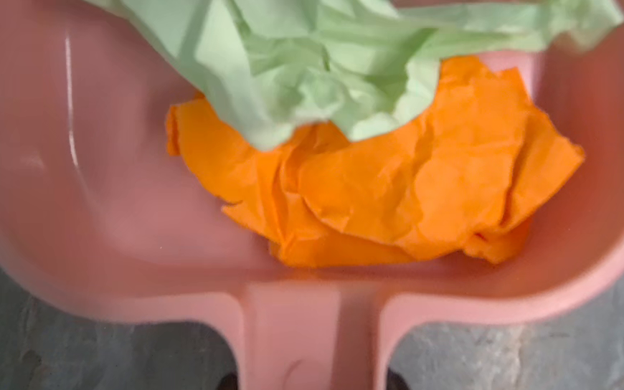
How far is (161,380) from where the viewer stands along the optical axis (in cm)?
13.4

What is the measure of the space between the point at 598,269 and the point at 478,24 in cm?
4.7

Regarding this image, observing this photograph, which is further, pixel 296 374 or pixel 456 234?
pixel 456 234

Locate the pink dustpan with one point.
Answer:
(46, 161)

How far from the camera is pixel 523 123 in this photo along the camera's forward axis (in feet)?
0.337

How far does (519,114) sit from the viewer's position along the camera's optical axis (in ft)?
0.335

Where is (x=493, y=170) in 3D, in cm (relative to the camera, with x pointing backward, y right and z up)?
(-10.2, 3.8, 0.5)

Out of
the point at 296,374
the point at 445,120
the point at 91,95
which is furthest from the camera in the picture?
the point at 91,95

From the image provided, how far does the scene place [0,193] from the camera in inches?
3.71

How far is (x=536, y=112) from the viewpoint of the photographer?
103mm

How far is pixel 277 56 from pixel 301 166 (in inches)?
0.90

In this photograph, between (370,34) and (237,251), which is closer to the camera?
(370,34)

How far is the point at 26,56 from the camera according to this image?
0.342ft

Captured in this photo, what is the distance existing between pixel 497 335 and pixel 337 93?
7.7 cm

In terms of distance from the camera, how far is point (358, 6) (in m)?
0.081

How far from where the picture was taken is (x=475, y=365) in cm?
13.1

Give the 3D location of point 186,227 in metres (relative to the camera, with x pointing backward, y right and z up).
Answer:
(-0.124, -0.032, -0.007)

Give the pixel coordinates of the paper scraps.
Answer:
(301,41)

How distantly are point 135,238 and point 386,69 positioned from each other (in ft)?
0.245
